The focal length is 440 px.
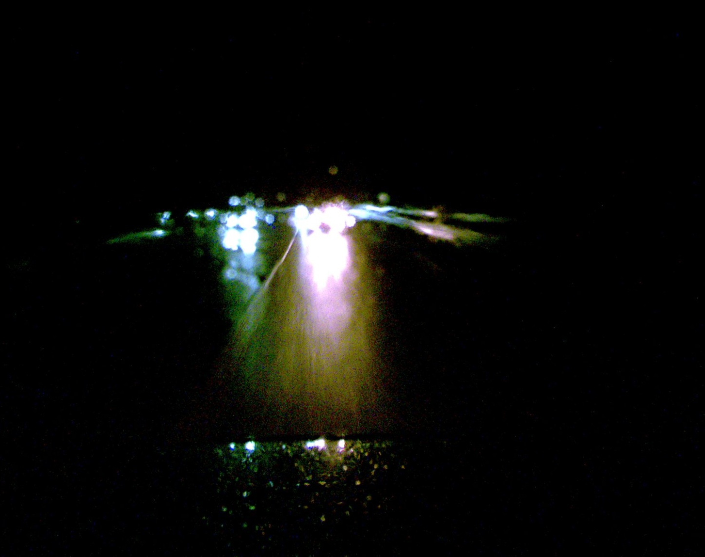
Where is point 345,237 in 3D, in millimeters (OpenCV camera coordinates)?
(-311, -1983, 21833)

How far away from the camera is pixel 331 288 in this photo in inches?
365

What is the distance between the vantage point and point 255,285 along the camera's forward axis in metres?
9.74

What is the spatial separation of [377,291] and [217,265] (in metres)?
6.40

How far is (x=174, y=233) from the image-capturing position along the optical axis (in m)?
32.2

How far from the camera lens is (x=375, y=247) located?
1691 centimetres

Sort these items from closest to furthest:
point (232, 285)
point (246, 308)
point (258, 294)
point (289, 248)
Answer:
point (246, 308) → point (258, 294) → point (232, 285) → point (289, 248)

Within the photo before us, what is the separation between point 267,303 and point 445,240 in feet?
23.3

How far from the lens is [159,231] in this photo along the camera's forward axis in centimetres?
2885

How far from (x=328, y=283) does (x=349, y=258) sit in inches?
175

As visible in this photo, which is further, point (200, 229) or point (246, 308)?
point (200, 229)

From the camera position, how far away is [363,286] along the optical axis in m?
9.46

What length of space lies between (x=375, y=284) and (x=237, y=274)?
3.96 metres

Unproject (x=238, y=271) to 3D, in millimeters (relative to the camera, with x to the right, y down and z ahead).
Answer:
(-3104, -178, 11936)

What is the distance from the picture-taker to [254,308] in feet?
24.7

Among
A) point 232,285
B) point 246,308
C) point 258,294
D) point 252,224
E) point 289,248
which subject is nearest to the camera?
point 246,308

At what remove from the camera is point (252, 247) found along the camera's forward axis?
18644 millimetres

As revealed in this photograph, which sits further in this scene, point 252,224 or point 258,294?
point 252,224

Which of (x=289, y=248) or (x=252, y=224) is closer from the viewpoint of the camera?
(x=289, y=248)

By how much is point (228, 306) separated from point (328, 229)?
19.9 m

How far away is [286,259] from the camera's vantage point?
1414 cm

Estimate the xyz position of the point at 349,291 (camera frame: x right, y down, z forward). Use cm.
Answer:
(-6, 25, 895)

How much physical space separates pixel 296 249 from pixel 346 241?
4.23m
